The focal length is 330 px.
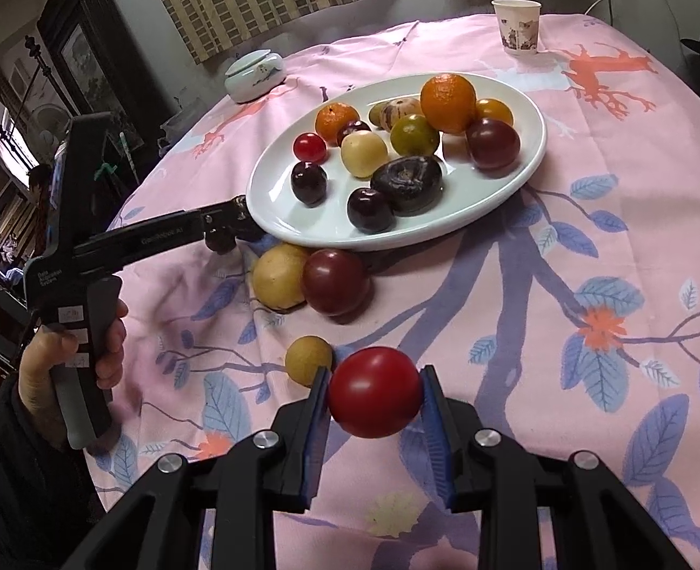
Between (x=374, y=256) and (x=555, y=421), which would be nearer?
(x=555, y=421)

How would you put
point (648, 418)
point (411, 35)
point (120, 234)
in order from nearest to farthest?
point (648, 418)
point (120, 234)
point (411, 35)

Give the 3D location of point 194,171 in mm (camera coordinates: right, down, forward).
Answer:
(-244, -174, 455)

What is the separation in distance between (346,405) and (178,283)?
25.8 centimetres

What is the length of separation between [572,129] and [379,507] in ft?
1.04

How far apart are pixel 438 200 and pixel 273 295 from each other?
0.13m

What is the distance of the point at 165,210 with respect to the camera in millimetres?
413

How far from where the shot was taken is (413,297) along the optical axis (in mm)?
191

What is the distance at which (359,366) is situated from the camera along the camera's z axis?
0.347 ft

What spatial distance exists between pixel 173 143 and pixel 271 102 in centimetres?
87.1

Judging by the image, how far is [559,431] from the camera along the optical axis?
0.12 m

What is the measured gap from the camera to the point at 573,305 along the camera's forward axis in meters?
0.15

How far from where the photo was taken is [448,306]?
179mm

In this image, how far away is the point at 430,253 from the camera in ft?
0.67

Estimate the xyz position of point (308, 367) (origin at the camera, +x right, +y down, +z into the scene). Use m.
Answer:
(-0.022, 0.043, 0.171)

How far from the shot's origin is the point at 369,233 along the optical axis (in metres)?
0.22

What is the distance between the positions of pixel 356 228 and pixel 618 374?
0.19 metres

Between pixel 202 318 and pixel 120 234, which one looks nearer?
pixel 120 234

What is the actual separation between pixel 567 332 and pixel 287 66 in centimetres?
80.9

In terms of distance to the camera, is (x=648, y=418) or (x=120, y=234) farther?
(x=120, y=234)

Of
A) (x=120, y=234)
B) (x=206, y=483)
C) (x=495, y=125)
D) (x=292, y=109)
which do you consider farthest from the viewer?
(x=292, y=109)

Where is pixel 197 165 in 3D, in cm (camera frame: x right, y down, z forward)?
(-24.8, -19.1, 46.9)

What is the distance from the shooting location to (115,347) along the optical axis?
18.5 cm
